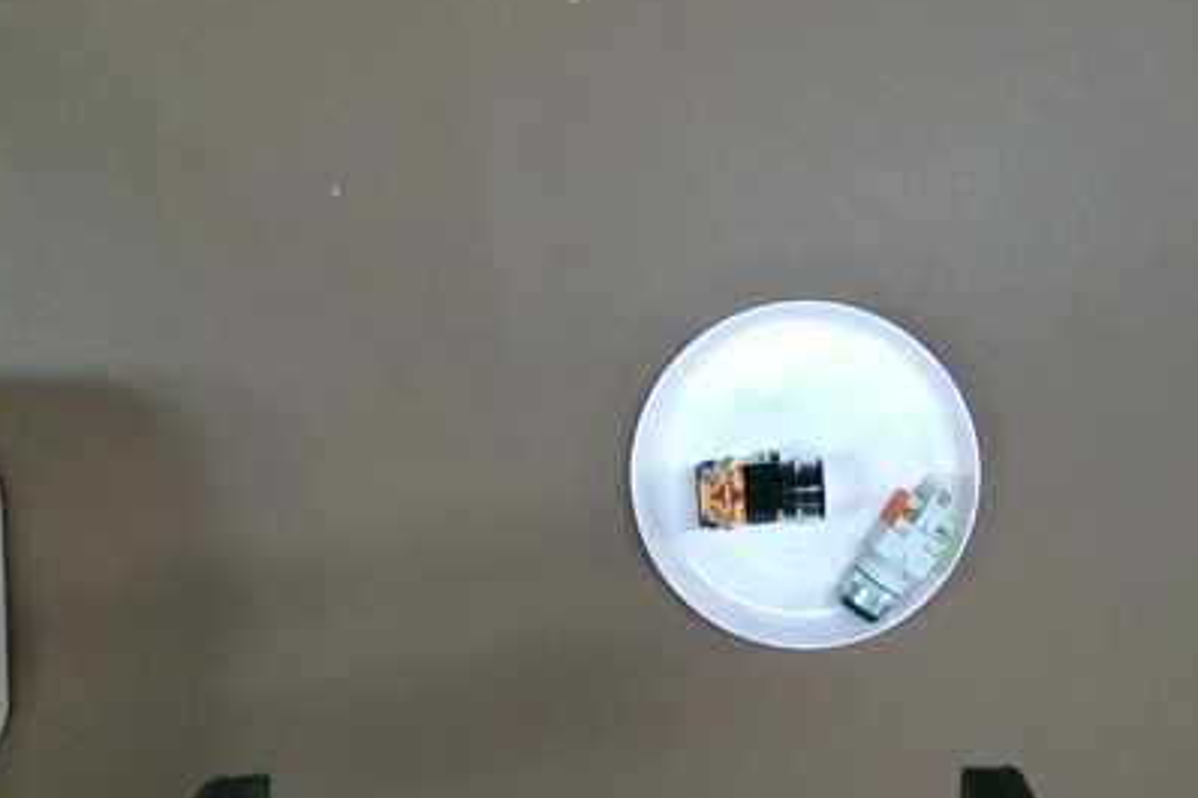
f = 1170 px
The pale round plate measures 18.5cm across.
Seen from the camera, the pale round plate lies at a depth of 62.8cm.
